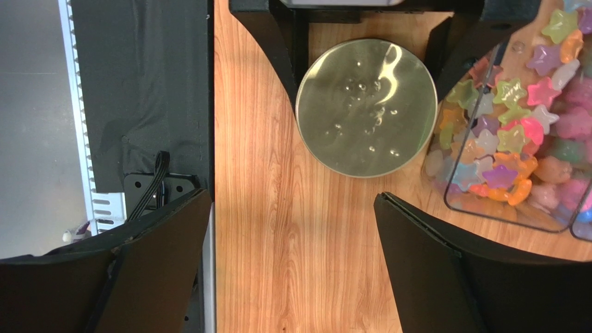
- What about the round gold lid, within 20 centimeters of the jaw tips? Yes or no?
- Yes
